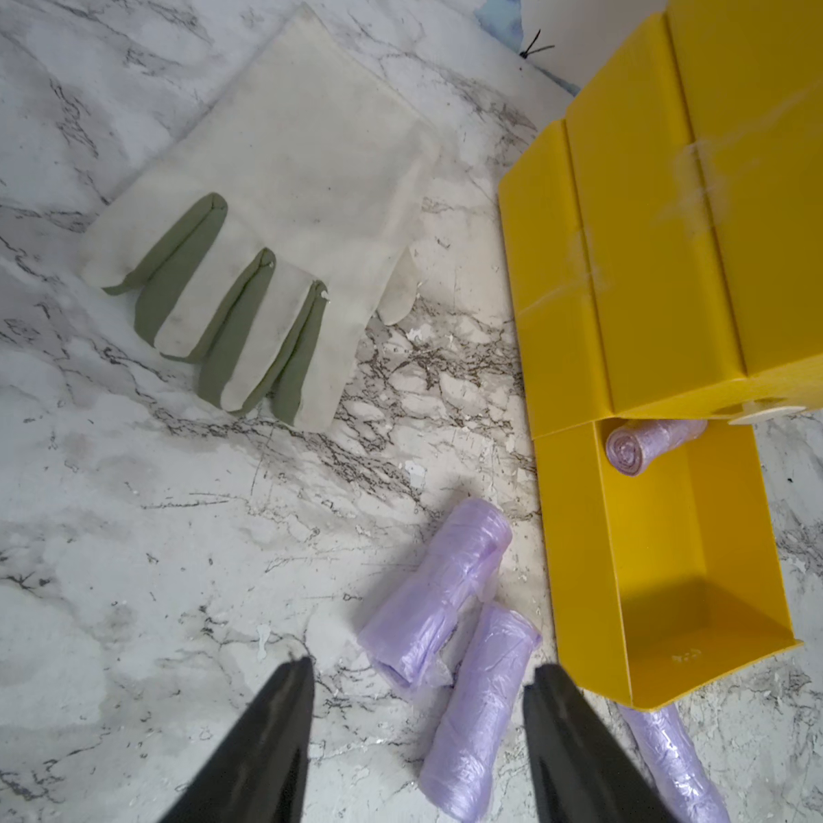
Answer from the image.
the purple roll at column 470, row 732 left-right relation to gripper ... Right.
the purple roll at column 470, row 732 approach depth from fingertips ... 88 millimeters.
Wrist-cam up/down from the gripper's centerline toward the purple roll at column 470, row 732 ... Down.
